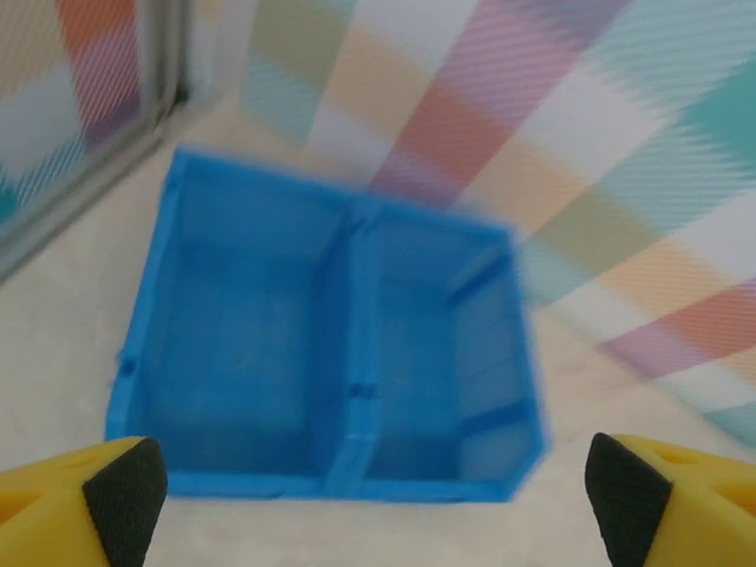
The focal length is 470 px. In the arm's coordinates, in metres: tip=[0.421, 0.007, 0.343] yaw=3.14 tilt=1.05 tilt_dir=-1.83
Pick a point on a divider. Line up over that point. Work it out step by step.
Divider: at (354, 354)
Spot straight below the gripper: (203, 537)
Error right in the image: about 0.070 m
Error up in the image: about 0.107 m
Image right, in the arm's axes = (cos(yaw), sin(yaw)) = (cos(3.14), sin(3.14)) = (-1.000, 0.002)
Image up, in the arm's axes = (-sin(yaw), cos(yaw)) = (-0.002, -1.000)
Move = error right * image right + error up * image up = 0.070 * (-1.000, 0.002) + 0.107 * (-0.002, -1.000) = (-0.070, -0.107) m
New position = tip + move = (0.421, 0.007) + (-0.070, -0.107) = (0.351, -0.100) m
Distance to move = sqrt((-0.070)^2 + (-0.107)^2) = 0.128 m
Lined up to begin with (within 0.02 m)? 0.128 >= 0.02, so no
